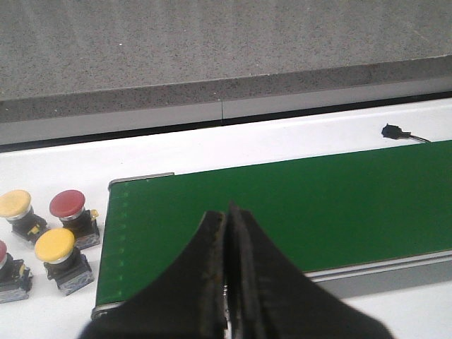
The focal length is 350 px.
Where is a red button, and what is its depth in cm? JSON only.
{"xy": [66, 203], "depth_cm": 39.3}
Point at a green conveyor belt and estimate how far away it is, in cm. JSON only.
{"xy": [358, 207], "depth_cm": 38.0}
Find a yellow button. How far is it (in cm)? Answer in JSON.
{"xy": [15, 201], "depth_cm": 39.5}
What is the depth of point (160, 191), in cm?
40.7
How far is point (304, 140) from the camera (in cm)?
57.1
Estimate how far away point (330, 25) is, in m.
0.656
